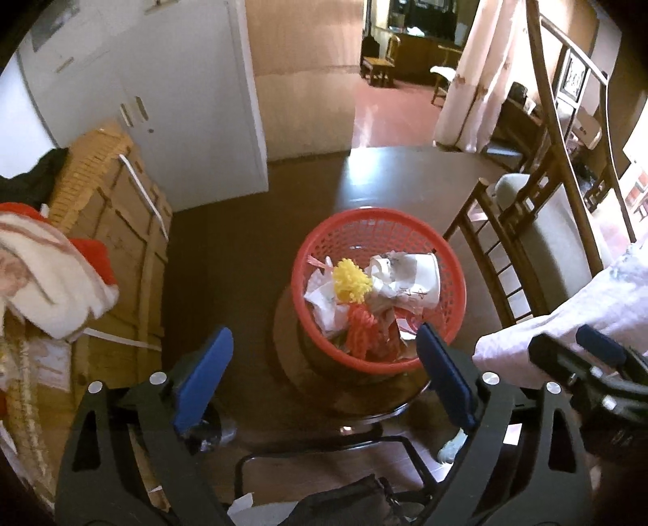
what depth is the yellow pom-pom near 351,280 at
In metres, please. about 0.289 m
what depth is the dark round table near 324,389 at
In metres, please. about 0.373 m
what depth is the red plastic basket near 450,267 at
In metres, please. about 0.291 m
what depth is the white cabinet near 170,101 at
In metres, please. about 0.587 m
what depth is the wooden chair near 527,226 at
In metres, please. about 0.444 m
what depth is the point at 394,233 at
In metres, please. about 0.337 m
